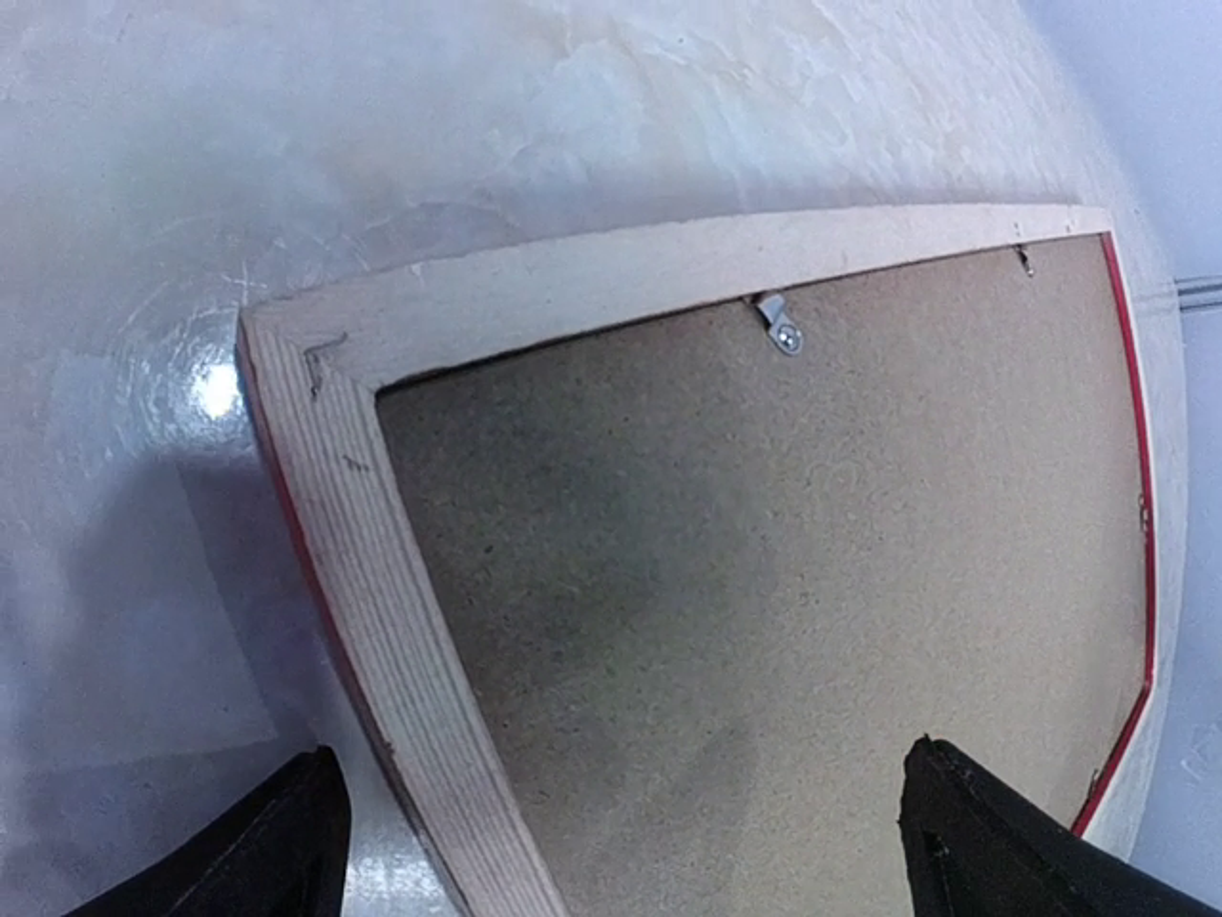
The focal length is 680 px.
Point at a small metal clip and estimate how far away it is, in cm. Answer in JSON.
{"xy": [787, 335], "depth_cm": 14.7}
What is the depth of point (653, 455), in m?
0.126
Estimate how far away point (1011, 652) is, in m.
0.213
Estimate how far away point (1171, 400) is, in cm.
46.5
